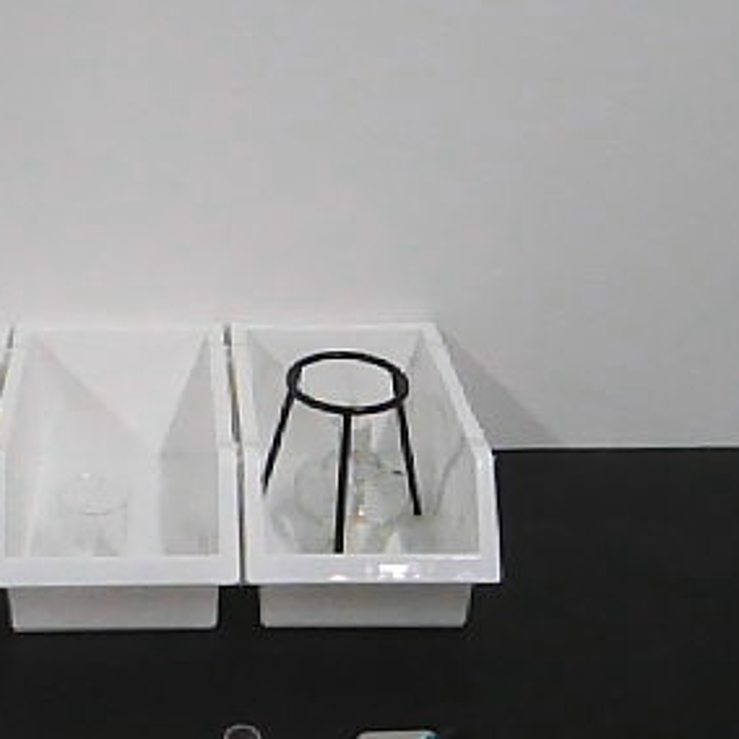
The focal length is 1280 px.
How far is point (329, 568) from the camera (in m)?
0.771
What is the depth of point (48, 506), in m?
0.928
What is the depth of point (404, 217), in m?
0.926
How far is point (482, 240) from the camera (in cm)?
93.1
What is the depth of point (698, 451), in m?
1.013
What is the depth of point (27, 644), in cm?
79.8
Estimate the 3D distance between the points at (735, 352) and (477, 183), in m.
0.257
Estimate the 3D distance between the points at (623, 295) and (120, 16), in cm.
42.6
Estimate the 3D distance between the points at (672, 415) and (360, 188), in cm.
32.1
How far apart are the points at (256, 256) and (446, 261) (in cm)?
13.9
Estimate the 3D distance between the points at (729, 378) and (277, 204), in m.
0.387
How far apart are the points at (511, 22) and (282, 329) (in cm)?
27.0
